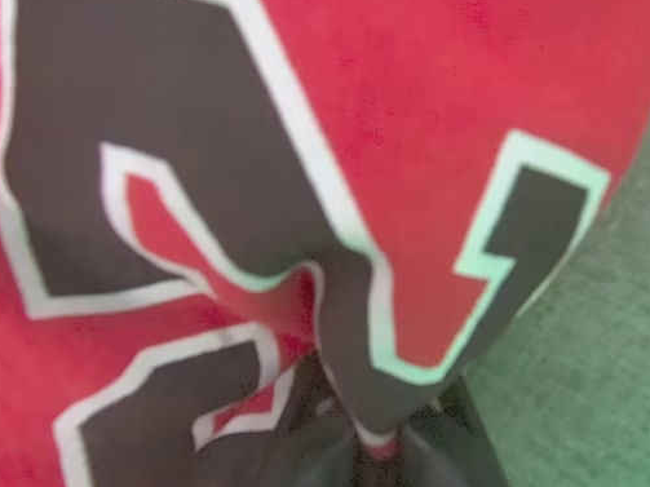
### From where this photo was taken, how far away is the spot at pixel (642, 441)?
around 89mm

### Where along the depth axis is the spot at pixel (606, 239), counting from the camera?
around 87mm

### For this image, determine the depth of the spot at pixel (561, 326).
around 91mm

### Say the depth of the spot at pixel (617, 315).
around 88mm

